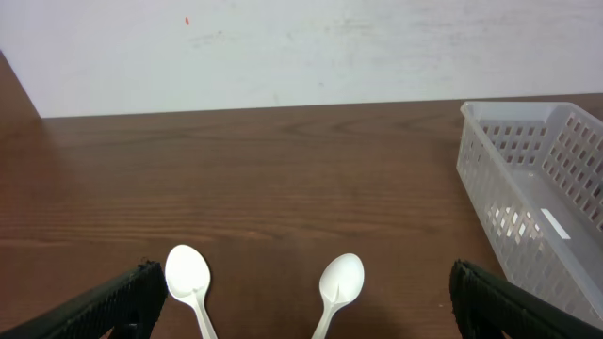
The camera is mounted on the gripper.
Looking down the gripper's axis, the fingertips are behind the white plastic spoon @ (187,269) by 5.7 inches.
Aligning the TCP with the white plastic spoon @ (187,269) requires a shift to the left.
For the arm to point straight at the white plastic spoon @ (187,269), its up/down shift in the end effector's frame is 5.5 inches down.
